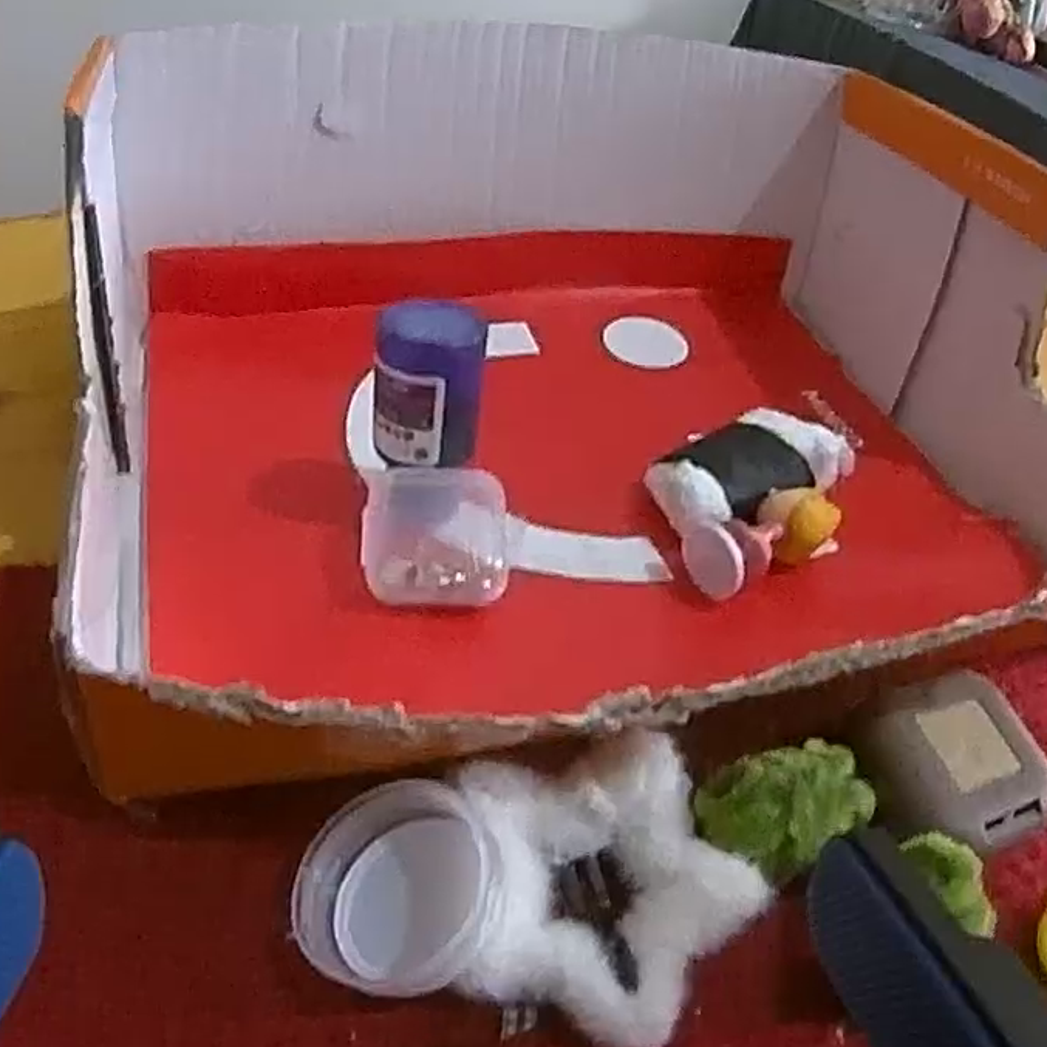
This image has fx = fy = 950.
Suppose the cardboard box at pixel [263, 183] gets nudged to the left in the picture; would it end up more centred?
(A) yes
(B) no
B
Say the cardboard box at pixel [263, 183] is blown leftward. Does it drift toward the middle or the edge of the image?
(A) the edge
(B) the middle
A
